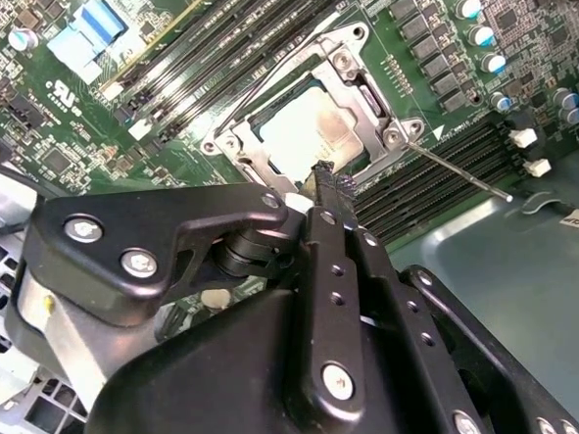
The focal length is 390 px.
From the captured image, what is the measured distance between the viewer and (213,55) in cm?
18.3

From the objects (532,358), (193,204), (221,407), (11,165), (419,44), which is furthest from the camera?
(11,165)

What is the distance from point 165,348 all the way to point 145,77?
15.9cm

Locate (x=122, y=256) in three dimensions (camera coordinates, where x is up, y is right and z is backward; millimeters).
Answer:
(-7, -30, -71)

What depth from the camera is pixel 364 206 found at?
0.732ft

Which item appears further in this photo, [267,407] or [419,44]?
[419,44]

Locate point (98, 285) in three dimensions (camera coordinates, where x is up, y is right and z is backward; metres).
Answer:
(-0.012, -0.032, -0.066)

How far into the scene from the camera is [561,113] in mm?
194

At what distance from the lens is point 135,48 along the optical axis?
0.185m

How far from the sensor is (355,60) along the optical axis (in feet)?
0.594

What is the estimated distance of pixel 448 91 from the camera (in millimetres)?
191

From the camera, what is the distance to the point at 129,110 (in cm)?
18.4

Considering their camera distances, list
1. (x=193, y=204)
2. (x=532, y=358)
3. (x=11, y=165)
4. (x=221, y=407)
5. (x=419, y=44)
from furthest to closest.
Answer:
(x=11, y=165) → (x=419, y=44) → (x=532, y=358) → (x=193, y=204) → (x=221, y=407)

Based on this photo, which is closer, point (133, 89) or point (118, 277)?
point (118, 277)

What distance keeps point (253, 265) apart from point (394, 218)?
0.138m

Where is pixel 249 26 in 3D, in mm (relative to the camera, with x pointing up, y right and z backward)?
(86, -18, -176)

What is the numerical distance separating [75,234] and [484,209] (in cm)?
21.4

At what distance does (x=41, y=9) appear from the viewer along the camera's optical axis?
6.98 inches

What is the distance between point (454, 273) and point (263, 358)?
0.163m

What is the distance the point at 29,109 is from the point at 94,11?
0.066 meters

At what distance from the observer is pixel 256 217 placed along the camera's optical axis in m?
0.104

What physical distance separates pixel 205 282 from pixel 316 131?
0.116m

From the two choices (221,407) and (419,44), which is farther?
(419,44)
